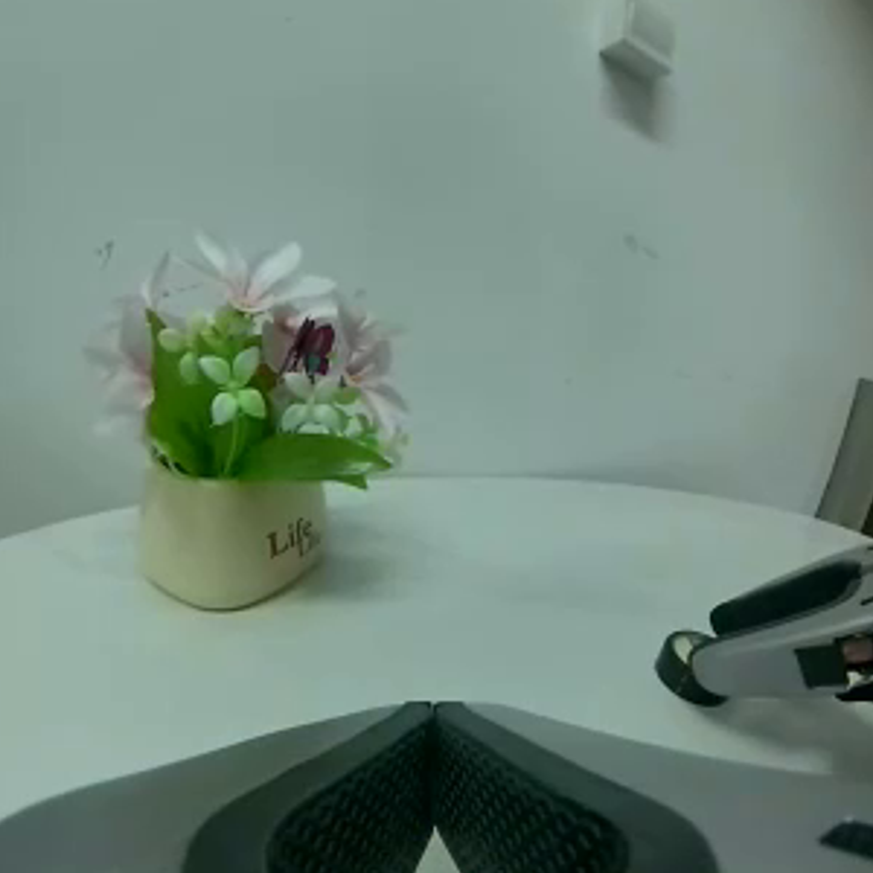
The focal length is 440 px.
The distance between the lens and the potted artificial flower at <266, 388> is 19.0 cm.
